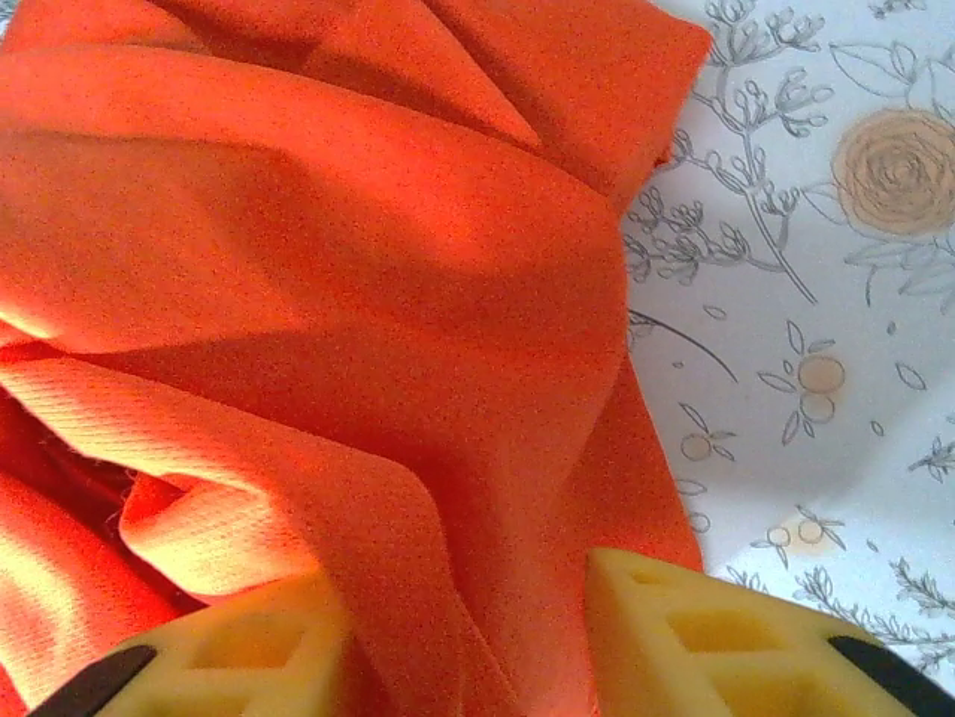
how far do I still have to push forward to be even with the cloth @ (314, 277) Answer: 4.1cm
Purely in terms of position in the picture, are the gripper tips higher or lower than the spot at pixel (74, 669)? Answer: Higher
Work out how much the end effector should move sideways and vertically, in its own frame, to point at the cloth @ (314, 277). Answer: Left: 3.4cm, up: 3.8cm
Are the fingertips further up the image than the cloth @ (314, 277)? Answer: No
